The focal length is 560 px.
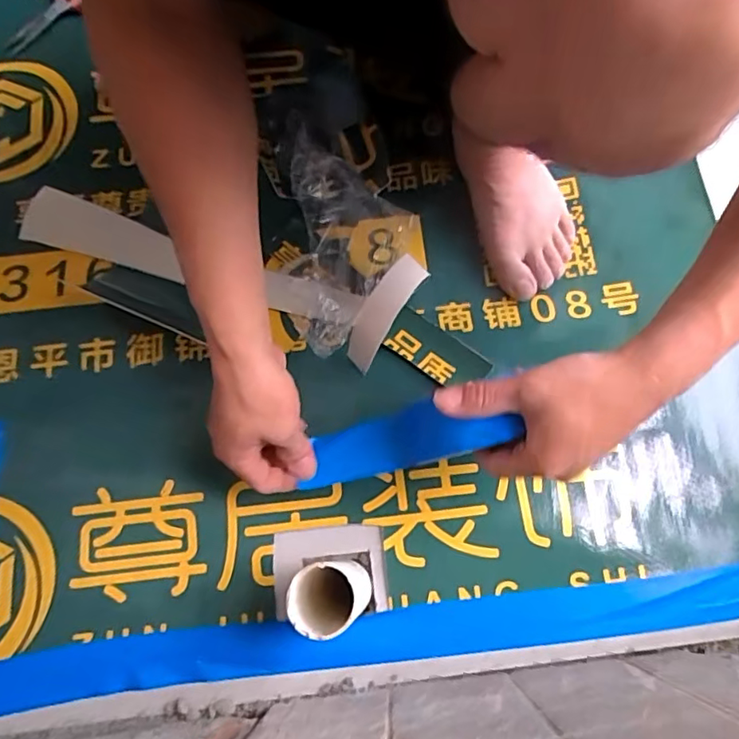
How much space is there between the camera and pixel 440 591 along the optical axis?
485mm

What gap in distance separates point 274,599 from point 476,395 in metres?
0.266

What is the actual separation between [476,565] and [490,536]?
1.14 inches

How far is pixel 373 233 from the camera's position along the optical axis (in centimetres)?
59.1

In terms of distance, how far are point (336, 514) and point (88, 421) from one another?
0.824ft

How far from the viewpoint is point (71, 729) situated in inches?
18.27

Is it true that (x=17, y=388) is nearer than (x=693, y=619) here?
No

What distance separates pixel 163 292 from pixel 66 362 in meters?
0.126

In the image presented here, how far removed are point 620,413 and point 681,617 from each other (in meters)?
0.256

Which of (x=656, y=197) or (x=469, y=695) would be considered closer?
(x=469, y=695)

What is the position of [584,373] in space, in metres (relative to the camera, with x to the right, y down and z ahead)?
(0.137, 0.003, 0.350)

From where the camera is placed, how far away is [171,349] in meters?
0.561

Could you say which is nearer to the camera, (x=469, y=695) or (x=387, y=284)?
(x=469, y=695)

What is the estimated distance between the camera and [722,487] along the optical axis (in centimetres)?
49.4

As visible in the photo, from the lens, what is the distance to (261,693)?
0.471 metres

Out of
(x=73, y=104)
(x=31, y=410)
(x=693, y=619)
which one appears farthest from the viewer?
(x=73, y=104)

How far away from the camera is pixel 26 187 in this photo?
2.053 feet

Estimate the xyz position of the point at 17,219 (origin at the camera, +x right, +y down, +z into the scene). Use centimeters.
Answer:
(-36.8, -15.7, 60.6)

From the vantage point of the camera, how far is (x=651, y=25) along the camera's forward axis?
7.38 inches

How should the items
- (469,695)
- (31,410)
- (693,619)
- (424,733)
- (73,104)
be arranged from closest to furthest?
1. (424,733)
2. (469,695)
3. (693,619)
4. (31,410)
5. (73,104)

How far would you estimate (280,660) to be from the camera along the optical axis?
0.470 metres

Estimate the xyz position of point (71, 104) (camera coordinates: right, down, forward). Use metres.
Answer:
(-0.334, -0.297, 0.648)

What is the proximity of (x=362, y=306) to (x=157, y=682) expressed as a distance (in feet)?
1.197
